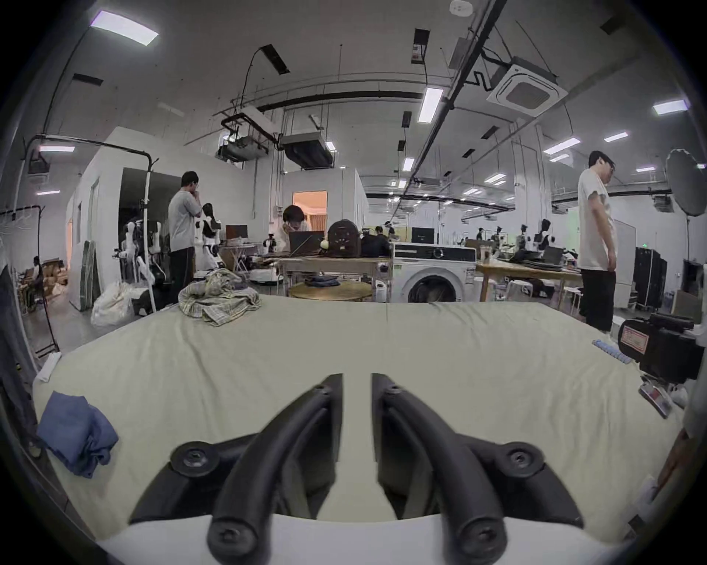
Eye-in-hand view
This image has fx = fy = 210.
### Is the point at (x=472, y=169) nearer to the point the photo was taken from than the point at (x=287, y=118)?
No.

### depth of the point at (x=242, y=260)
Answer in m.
4.05 m or so.

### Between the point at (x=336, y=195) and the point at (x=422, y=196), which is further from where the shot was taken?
The point at (x=422, y=196) is the farther one.

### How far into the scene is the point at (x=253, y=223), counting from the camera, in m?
Its depth is about 5.54 m.

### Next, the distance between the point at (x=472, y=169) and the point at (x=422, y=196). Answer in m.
Best guess: 2.62 m.

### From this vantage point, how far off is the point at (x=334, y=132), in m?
6.30 m from the camera.

